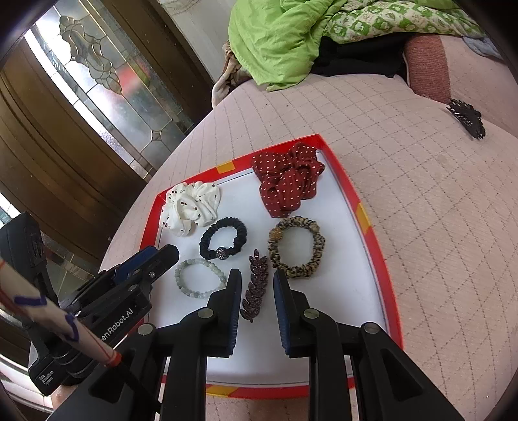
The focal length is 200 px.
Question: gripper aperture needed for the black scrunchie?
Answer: Approx. 0.059 m

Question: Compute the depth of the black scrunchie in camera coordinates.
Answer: Approx. 0.199 m

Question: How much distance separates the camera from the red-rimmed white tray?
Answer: Approx. 0.146 m

